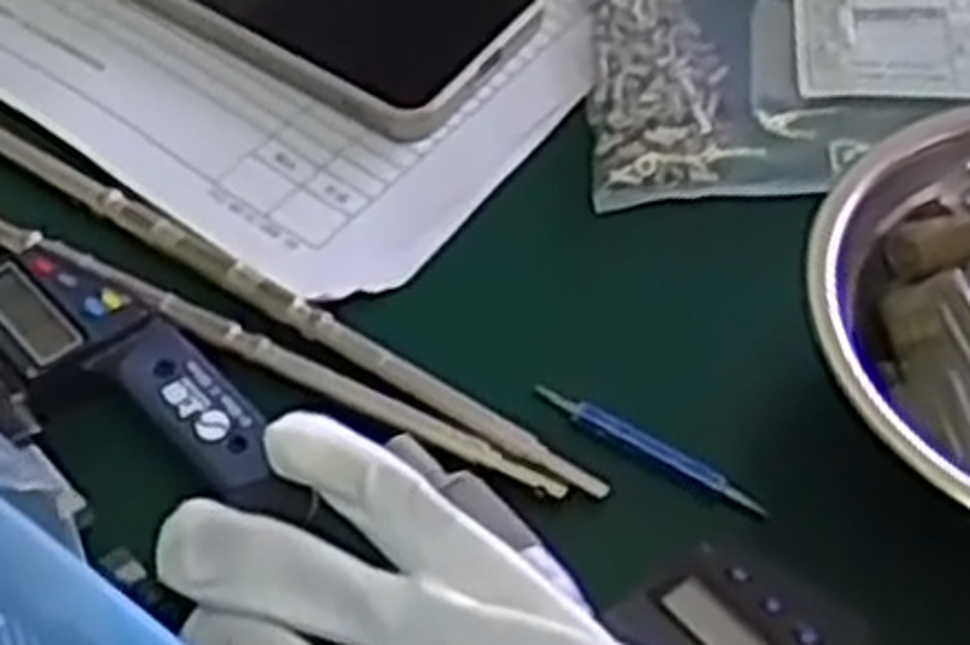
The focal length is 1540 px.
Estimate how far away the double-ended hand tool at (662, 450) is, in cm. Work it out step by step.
Opposite edges: (533, 390), (766, 510)
Actual size parallel to the image plane ~ 6.3 cm
Size in pixels = sqrt((766 - 533)**2 + (510 - 390)**2) = 262 px
Distance = focal length * actual size / size in pixels = 1540 * 6.3 / 262 = 37.0 cm
